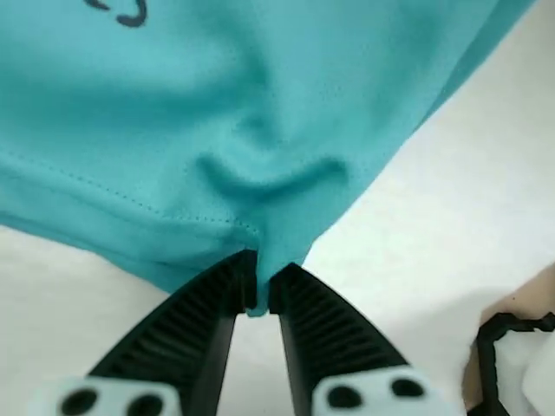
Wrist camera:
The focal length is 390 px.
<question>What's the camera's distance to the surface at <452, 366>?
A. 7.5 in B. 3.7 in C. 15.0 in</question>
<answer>A</answer>
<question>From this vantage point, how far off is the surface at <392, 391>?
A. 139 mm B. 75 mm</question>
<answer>B</answer>
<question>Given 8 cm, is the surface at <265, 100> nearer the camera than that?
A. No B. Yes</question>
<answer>A</answer>
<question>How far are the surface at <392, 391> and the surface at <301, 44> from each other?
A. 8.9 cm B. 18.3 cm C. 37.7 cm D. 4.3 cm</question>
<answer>A</answer>
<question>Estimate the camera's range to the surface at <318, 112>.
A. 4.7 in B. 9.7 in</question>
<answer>A</answer>
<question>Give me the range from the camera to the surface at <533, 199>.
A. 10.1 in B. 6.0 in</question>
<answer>B</answer>
